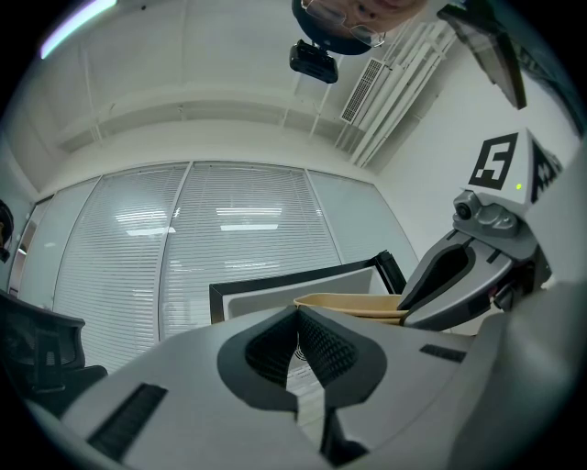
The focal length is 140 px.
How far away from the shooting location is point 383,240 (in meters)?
1.22

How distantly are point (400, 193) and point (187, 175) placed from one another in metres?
2.38

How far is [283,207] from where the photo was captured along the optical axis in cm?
102.4

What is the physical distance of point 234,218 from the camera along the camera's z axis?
2.835ft

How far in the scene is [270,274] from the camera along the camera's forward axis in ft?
2.52

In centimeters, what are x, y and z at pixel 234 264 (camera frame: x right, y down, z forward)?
(-34.1, 15.8, 73.0)

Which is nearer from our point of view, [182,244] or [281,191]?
[182,244]

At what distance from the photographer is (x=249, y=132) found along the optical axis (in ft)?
4.70

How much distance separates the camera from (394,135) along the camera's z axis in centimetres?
152.0

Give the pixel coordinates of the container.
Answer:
[353,304]

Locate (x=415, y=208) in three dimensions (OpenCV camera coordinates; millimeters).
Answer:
(1479, -345, 1383)

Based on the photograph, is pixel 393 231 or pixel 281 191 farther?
pixel 393 231

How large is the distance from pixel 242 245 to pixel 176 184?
0.75 m

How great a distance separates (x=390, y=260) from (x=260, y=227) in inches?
29.51

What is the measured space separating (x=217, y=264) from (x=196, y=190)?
0.61 meters

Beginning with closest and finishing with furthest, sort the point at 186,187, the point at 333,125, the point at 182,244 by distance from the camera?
the point at 182,244
the point at 186,187
the point at 333,125

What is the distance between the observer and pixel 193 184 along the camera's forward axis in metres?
0.88

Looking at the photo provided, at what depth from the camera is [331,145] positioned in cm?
188.6
